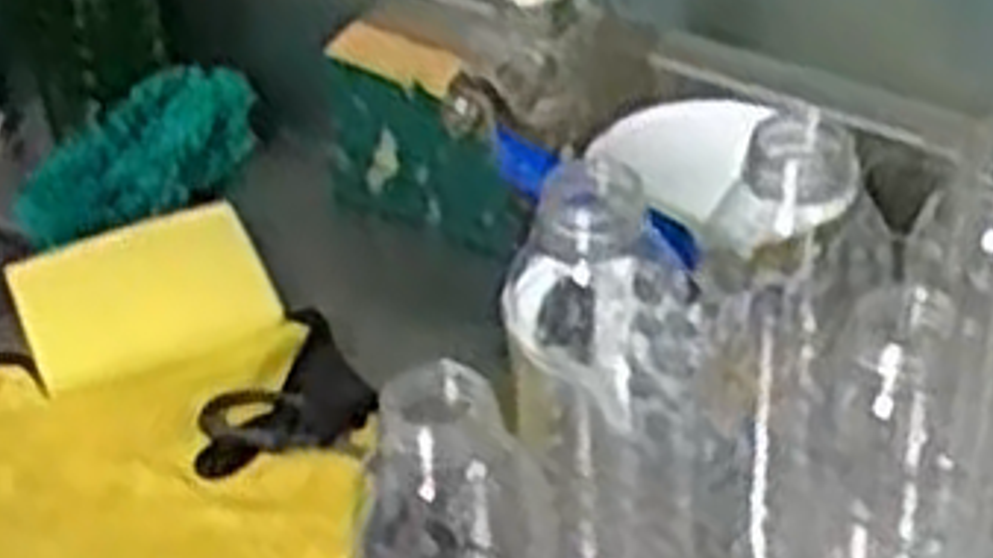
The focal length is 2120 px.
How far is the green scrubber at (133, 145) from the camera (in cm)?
91.6
